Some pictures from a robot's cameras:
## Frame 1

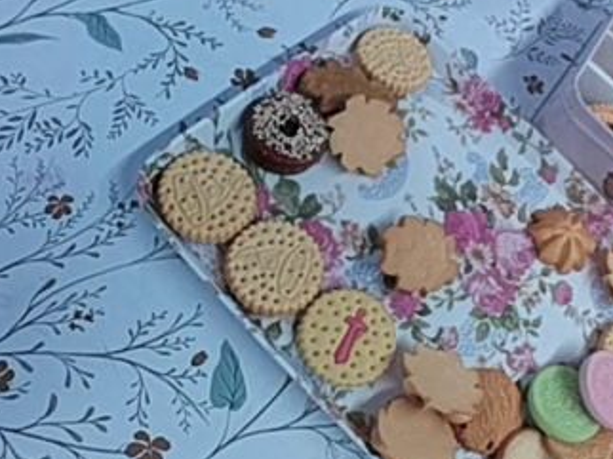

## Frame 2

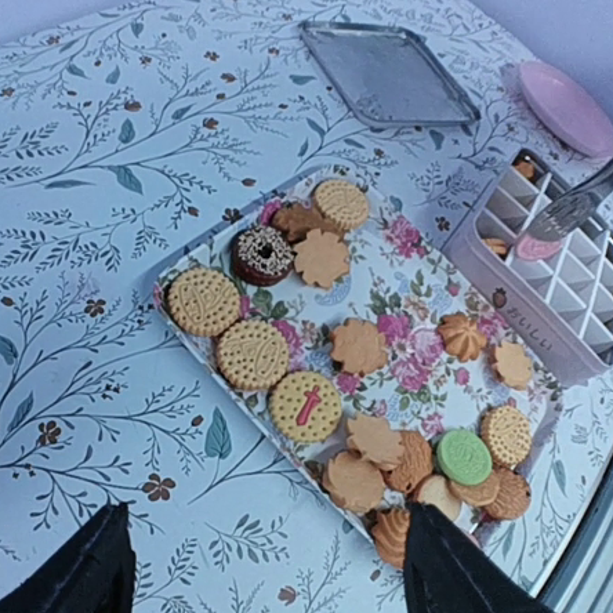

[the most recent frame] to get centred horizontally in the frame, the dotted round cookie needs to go right.
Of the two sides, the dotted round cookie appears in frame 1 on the left.
